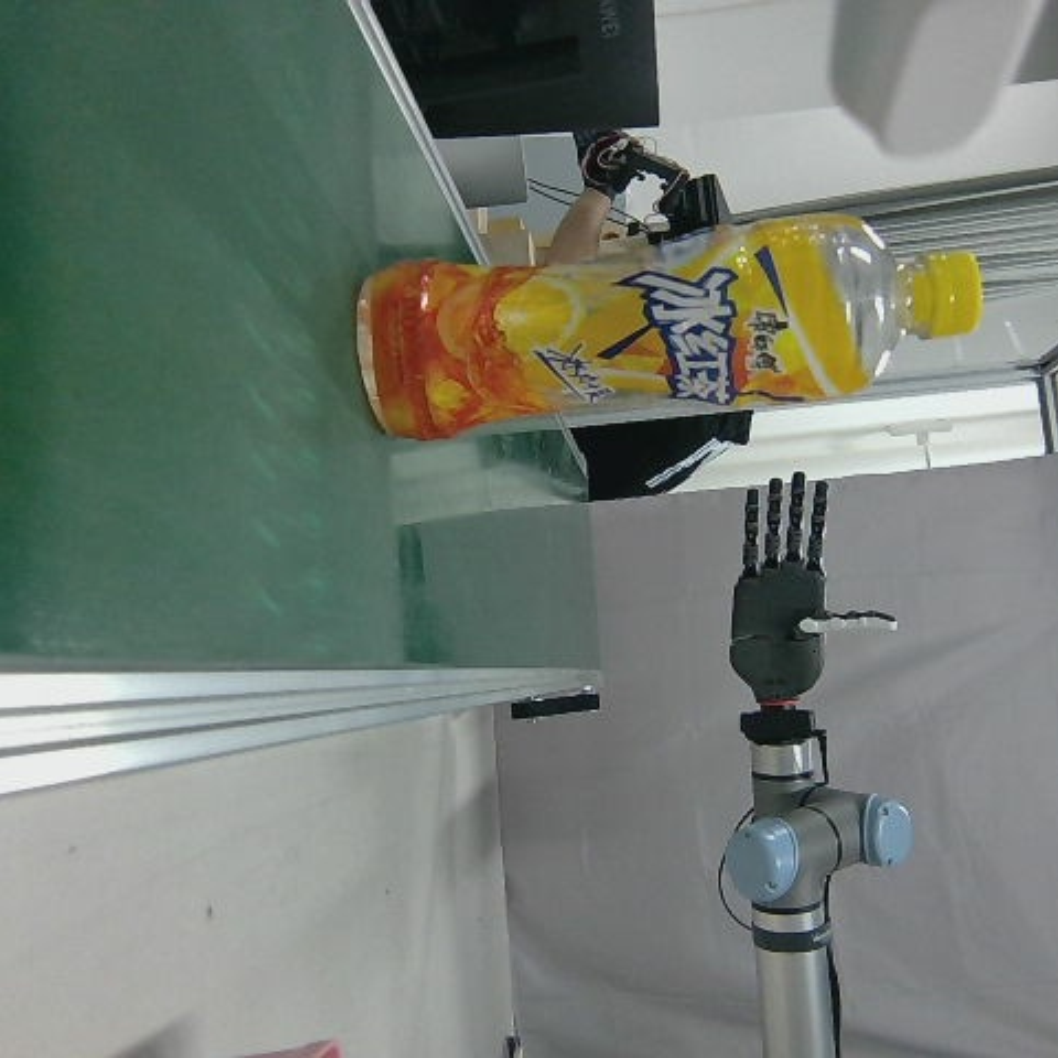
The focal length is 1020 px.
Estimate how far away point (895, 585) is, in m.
1.551
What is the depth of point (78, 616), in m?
0.174
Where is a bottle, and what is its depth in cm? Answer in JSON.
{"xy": [790, 309], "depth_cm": 31.5}
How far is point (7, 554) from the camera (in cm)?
15.7
